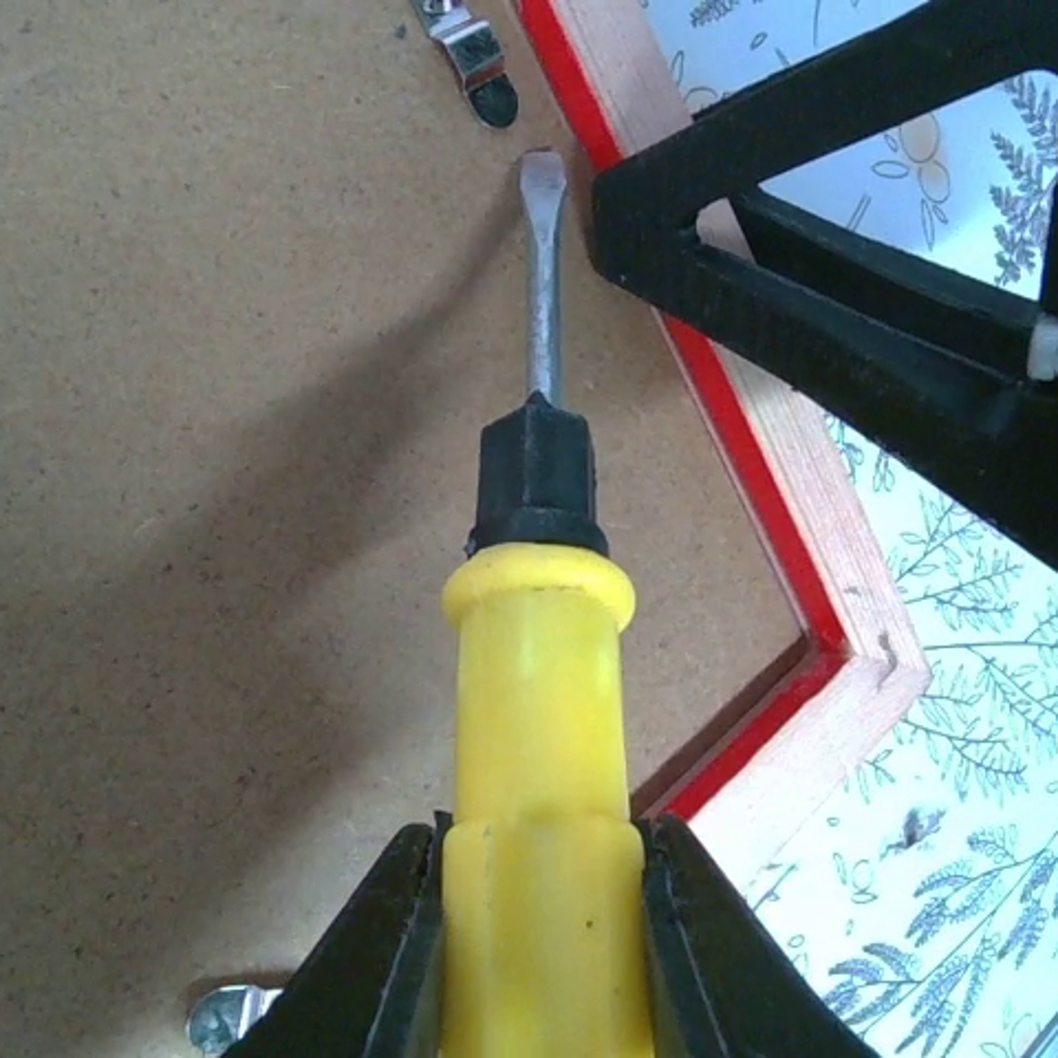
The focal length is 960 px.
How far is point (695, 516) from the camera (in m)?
0.150
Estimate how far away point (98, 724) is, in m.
0.106
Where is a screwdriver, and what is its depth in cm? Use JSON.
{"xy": [541, 854], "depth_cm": 8.1}
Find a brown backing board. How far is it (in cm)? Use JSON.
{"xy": [54, 331], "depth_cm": 10.4}
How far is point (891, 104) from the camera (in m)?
0.099
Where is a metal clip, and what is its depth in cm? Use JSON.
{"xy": [488, 100], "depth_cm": 13.0}
